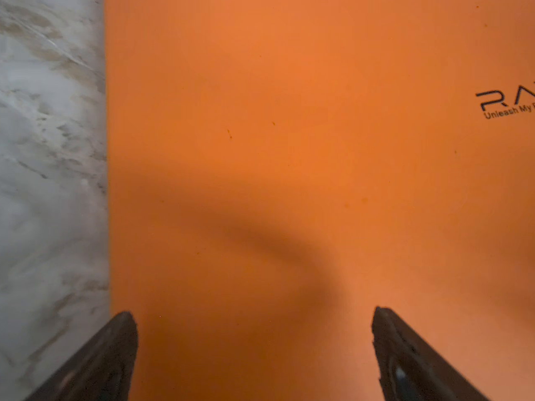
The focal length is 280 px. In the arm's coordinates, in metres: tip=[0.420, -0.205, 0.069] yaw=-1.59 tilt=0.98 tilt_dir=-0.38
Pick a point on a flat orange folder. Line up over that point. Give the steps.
Flat orange folder: pixel (293, 123)
Going straight down, the gripper lands at: (232, 327)
Error right in the image ~ 0.019 m
Error up in the image ~ 0.079 m
Image right, in the arm's axes = (cos(yaw), sin(yaw)) = (cos(-1.59), sin(-1.59)) = (-0.019, -1.000)
Image up, in the arm's axes = (-sin(yaw), cos(yaw)) = (1.000, -0.019)
Move = error right * image right + error up * image up = 0.019 * (-0.019, -1.000) + 0.079 * (1.000, -0.019) = (0.079, -0.021) m
Goal = tip + move = (0.420, -0.205) + (0.079, -0.021) = (0.499, -0.226) m
Length of the move = sqrt(0.079**2 + (-0.021)**2) = 0.082 m
Lined up before moving (within 0.02 m)? 0.082 >= 0.02, so no
